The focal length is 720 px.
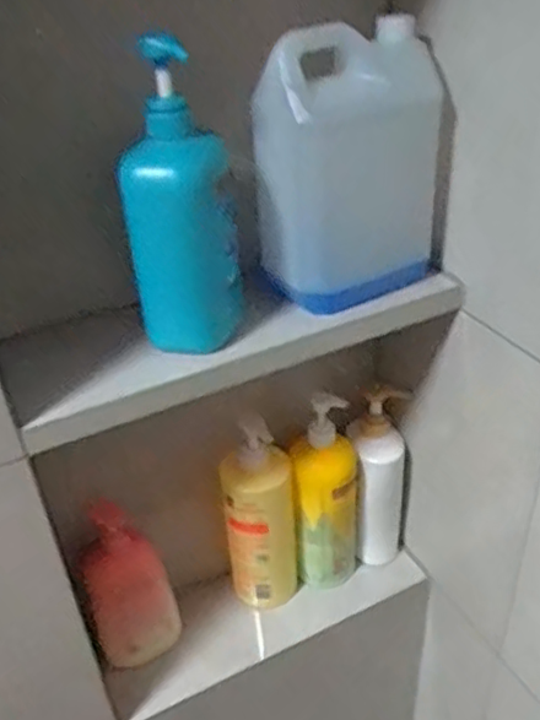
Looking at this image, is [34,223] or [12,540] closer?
[34,223]

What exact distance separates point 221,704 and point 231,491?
0.258m

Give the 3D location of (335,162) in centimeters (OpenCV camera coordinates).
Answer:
(5.7, -17.1, 63.3)

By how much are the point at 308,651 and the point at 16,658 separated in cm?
35.0

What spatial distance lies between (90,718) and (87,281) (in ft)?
1.527

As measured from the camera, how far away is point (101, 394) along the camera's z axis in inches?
22.17

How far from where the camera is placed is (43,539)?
2.062 ft

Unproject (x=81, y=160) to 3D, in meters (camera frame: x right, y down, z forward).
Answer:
(-0.134, -0.143, 0.525)

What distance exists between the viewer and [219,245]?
2.013 ft

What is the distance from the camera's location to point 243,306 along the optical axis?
2.117ft

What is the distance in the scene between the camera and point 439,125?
66.2 cm

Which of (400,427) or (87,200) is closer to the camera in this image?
(87,200)

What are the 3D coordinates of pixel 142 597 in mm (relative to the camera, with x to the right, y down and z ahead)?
(-146, 273, 818)

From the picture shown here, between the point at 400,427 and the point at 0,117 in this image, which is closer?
the point at 0,117

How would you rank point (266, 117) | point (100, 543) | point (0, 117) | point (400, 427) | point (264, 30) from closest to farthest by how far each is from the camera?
1. point (0, 117)
2. point (266, 117)
3. point (264, 30)
4. point (100, 543)
5. point (400, 427)

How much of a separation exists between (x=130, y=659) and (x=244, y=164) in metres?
0.570

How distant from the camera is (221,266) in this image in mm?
622

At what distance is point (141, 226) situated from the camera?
1.873ft

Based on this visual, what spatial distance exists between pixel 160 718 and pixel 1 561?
0.310m

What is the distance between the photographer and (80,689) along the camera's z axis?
739mm

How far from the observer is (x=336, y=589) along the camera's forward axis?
0.909m

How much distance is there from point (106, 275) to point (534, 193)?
1.269ft

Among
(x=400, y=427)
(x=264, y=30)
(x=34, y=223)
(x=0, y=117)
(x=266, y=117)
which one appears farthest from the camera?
(x=400, y=427)
